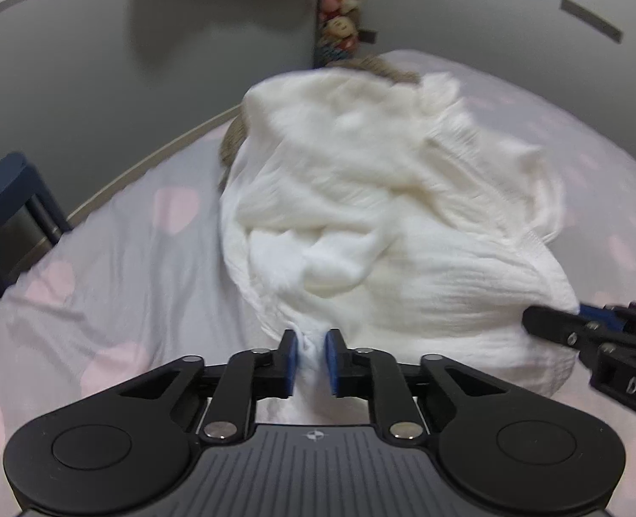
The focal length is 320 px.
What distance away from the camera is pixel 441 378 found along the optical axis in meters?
0.083

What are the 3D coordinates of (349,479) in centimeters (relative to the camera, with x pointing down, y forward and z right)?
(3.9, 4.7, 0.6)

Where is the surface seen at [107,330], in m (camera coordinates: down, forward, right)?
(0.055, 0.206, -0.165)

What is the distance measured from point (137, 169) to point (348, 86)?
3.857ft

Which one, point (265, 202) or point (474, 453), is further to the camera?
point (265, 202)

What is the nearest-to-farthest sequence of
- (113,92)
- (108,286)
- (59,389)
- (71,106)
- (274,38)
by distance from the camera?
(59,389)
(108,286)
(71,106)
(113,92)
(274,38)

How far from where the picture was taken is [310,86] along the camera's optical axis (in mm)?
251

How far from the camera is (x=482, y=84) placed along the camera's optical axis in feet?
2.683

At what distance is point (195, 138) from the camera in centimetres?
131.8

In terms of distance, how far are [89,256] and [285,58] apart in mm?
1692

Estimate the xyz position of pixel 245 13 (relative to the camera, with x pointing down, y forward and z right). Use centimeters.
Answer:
(-112.4, 111.9, -32.6)

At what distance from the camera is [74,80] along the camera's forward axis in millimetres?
683

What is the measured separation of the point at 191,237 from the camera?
0.275 m

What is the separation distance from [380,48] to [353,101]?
1.869m

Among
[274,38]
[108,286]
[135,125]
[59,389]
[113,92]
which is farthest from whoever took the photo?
[274,38]

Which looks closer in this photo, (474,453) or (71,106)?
(474,453)

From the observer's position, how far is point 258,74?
1.436m

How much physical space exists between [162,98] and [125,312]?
1.171 metres

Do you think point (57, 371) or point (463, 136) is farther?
point (463, 136)

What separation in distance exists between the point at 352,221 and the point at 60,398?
25.4 centimetres

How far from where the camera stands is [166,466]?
0.046 metres

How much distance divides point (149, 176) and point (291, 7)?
1589mm

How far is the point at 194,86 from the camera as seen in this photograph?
3.776ft
